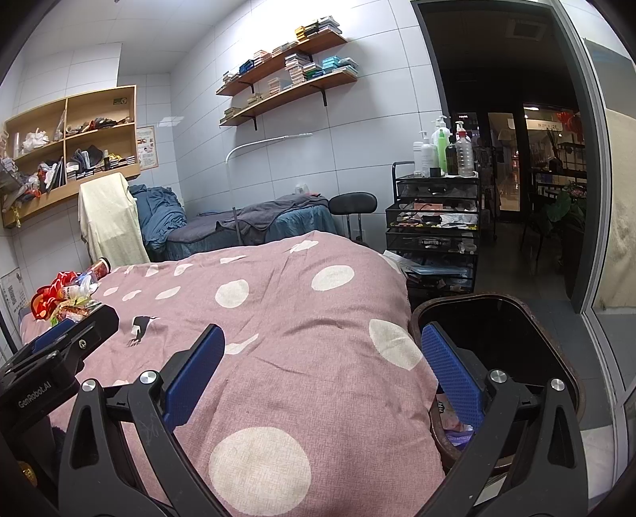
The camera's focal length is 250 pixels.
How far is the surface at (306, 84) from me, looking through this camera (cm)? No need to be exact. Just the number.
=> 121
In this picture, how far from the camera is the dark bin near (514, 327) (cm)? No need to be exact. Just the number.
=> 30
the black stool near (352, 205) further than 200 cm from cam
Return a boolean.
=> false
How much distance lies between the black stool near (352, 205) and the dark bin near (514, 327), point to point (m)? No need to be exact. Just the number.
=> 1.20
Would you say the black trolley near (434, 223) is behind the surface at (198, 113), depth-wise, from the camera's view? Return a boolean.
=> false
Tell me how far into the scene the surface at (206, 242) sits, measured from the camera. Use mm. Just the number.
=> 1343
